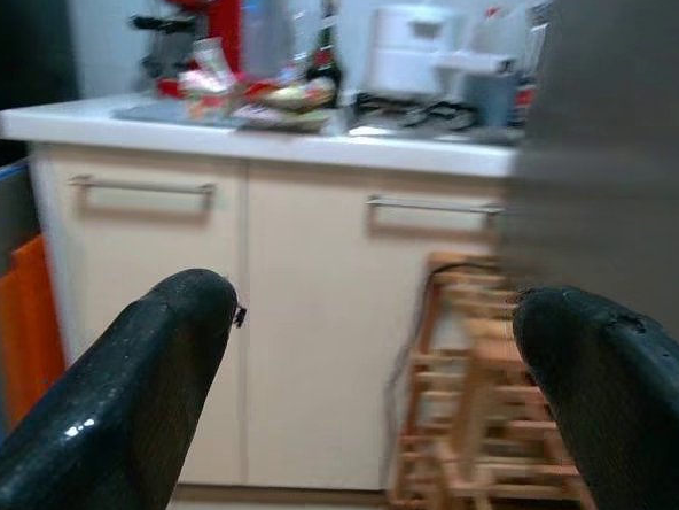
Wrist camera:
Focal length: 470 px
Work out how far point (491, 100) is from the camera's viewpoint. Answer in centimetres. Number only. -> 98.4
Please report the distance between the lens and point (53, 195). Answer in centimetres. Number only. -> 68.7
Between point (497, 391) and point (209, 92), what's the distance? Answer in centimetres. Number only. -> 55.0
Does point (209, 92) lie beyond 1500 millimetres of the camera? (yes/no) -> no
